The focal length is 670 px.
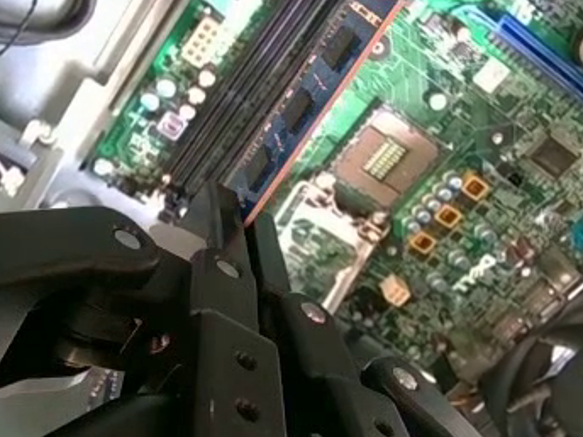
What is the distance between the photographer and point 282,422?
0.271 feet

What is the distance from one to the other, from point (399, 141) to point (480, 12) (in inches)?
2.57

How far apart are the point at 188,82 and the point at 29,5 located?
0.080 meters

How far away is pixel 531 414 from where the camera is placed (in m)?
0.309

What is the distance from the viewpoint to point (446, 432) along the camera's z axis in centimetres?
11.1

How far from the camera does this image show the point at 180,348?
9.5cm

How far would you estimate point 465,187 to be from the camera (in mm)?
339

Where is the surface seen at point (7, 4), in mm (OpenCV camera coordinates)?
(-127, -96, 290)

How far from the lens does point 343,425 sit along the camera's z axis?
9.1 centimetres

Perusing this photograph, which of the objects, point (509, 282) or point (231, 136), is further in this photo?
point (509, 282)

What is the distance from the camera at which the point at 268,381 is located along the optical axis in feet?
0.293

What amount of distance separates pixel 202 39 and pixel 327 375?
0.709 feet

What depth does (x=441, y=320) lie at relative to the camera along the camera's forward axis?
381mm

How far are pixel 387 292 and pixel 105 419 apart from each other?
0.294 metres

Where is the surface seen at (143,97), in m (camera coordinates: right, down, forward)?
(-0.067, -0.055, 0.300)

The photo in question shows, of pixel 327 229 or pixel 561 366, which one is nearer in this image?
pixel 561 366

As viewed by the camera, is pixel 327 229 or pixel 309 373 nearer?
pixel 309 373

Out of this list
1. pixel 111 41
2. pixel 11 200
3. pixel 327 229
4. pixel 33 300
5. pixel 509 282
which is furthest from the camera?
pixel 509 282

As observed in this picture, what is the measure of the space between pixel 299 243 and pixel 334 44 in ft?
0.338

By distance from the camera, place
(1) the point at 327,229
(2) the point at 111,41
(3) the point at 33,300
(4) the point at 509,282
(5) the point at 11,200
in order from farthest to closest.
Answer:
(4) the point at 509,282, (1) the point at 327,229, (2) the point at 111,41, (5) the point at 11,200, (3) the point at 33,300

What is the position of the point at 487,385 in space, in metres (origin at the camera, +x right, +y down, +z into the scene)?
(0.093, 0.081, 0.333)

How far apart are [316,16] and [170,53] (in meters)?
0.065

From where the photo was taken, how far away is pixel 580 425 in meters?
0.286
